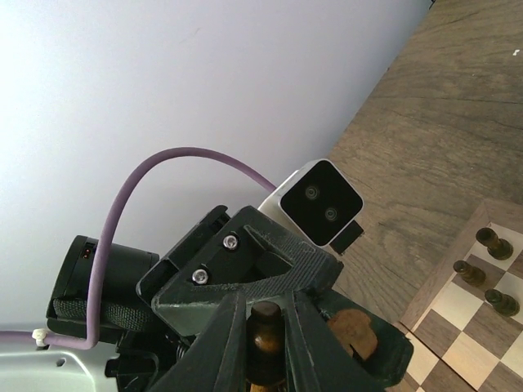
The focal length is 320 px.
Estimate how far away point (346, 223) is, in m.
0.193
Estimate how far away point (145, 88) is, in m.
0.522
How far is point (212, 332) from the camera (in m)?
0.066
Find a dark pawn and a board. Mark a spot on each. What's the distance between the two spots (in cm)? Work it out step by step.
Dark pawn: at (500, 248), depth: about 25.3 cm
Board: at (467, 346), depth: about 24.8 cm
Gap across the image: about 8.2 cm
Depth gap = 25.3 - 24.8 = 0.5 cm
Total distance = sqrt(gap across the image^2 + depth gap^2) = sqrt(8.2^2 + 0.5^2) = 8.2 cm
